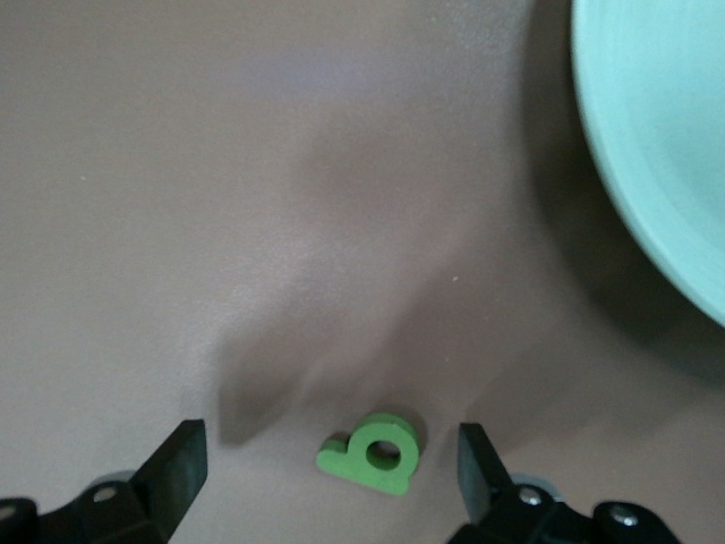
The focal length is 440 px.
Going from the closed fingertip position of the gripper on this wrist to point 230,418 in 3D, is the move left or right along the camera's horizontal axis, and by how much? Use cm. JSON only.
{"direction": "left", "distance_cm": 3.7}

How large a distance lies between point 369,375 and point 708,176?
119 millimetres

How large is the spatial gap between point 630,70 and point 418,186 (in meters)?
0.067

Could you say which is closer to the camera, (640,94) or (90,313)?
(640,94)

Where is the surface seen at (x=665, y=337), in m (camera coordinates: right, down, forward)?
(0.096, 0.020, 0.139)

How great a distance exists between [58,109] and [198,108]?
5.0 centimetres

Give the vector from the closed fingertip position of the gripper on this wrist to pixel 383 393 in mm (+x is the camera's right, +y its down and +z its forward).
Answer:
(17, -19, -14)

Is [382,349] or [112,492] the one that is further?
[382,349]

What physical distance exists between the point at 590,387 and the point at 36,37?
218 millimetres

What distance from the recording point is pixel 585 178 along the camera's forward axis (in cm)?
13.5

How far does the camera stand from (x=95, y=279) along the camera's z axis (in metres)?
0.154

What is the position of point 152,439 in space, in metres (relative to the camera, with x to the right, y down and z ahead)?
(-0.078, 0.060, 0.159)

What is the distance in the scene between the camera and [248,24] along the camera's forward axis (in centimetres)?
14.0

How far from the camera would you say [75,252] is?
0.502 ft

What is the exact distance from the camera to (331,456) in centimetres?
14.8

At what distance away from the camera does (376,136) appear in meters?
0.140

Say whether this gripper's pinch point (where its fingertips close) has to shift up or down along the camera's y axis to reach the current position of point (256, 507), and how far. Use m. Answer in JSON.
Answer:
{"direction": "down", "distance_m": 0.025}

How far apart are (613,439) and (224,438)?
134 millimetres

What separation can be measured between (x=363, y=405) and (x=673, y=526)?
11.2 cm

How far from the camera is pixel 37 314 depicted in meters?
0.157

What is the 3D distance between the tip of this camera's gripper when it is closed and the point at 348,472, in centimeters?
1.8

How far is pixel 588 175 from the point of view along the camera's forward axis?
13.5 cm

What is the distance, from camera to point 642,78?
4.80 inches

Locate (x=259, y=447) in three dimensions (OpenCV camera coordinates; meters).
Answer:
(-0.038, 0.062, 0.156)
